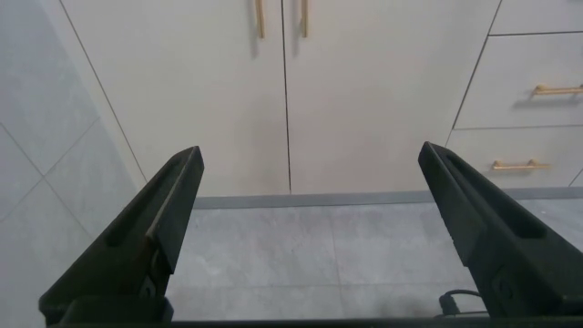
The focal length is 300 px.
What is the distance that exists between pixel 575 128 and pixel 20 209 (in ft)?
4.13

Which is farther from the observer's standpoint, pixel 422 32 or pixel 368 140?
pixel 368 140

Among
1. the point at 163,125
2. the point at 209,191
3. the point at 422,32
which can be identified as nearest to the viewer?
the point at 422,32

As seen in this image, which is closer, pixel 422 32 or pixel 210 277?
pixel 422 32

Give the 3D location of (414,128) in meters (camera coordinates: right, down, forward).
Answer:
(0.316, -0.100, 0.749)

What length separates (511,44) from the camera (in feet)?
2.01

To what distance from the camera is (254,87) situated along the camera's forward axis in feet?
2.20

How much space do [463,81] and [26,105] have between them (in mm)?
876

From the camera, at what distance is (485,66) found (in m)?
0.64

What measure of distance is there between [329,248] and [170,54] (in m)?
0.67

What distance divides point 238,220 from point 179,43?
58.4 centimetres

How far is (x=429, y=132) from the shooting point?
758mm

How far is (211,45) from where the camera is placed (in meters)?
0.61

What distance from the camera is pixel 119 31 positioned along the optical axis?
583 mm

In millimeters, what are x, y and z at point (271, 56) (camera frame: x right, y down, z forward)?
(-41, -234, 623)

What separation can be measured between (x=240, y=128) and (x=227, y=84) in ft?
0.39

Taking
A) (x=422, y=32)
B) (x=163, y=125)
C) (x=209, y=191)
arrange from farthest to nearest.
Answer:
1. (x=209, y=191)
2. (x=163, y=125)
3. (x=422, y=32)

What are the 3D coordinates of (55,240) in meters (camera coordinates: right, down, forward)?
(-0.454, 0.141, 0.558)

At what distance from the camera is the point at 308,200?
1001 millimetres

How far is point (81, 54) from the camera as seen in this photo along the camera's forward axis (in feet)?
2.01

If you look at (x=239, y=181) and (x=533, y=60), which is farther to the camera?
(x=239, y=181)

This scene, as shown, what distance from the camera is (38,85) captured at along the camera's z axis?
534 millimetres

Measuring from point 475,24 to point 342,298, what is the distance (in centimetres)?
70.1
